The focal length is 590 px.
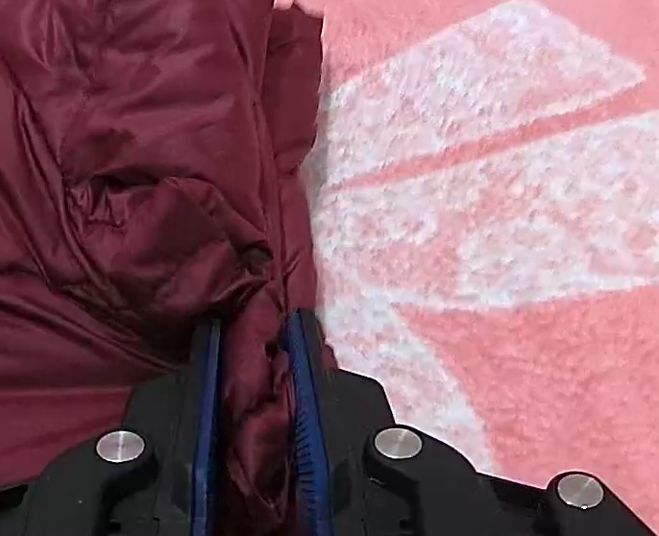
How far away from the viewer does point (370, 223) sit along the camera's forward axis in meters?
0.193

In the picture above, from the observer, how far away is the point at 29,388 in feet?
0.407

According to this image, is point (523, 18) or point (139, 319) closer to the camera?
point (139, 319)

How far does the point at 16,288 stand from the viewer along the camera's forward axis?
0.125 meters

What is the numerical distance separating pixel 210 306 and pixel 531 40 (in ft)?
0.655

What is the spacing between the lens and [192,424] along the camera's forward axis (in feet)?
0.288

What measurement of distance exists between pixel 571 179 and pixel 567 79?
0.199 feet

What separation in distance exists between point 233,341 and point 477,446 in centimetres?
6.4

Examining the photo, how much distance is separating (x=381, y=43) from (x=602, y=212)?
143 mm

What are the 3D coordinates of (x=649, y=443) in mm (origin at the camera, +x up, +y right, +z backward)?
(-44, 76, -122)

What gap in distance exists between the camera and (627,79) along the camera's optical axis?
0.696 feet

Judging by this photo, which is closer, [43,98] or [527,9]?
[43,98]

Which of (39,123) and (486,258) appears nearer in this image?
(39,123)

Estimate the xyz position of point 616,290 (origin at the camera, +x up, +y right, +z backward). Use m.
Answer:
(-0.009, 0.081, -0.153)

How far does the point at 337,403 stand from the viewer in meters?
0.095

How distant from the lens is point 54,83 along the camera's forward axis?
0.137 metres

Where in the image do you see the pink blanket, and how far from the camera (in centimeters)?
(631, 212), 17.0 centimeters

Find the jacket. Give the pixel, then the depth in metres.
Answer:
(16,135), 0.132 metres

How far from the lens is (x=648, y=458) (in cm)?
12.0
